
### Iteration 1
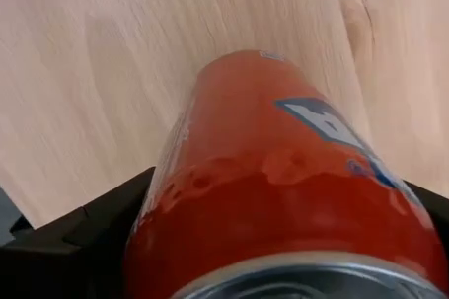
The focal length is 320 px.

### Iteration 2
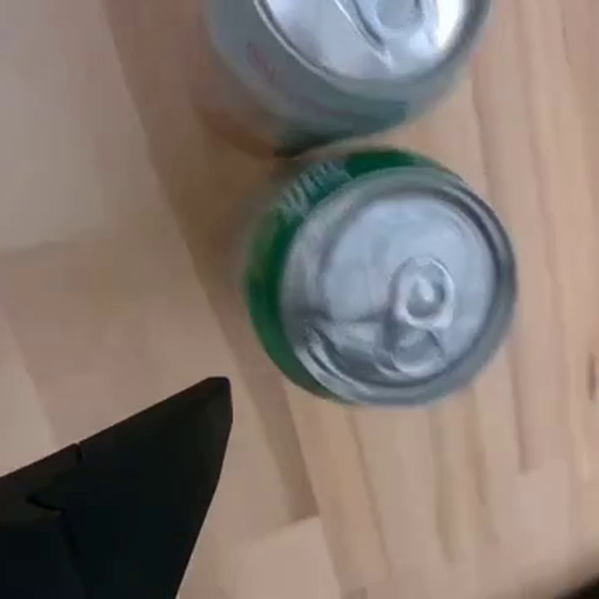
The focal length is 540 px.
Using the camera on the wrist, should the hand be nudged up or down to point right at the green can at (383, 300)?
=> Up.

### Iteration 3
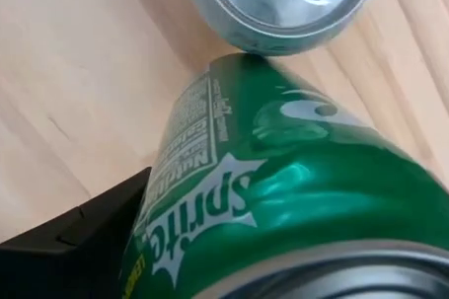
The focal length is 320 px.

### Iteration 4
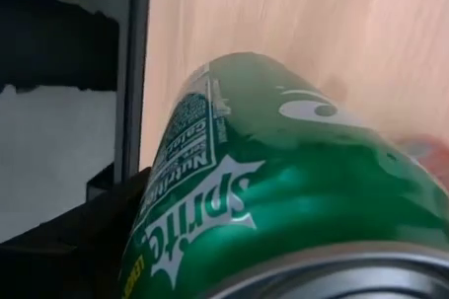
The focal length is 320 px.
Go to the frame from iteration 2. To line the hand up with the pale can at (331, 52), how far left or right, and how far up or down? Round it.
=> Left 2cm, then up 6cm.

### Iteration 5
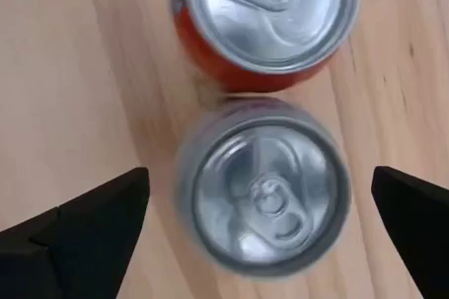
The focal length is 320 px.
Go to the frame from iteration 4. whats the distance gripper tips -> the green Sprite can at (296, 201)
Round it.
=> 6cm.
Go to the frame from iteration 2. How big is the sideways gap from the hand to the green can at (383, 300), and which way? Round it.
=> Left 1cm.
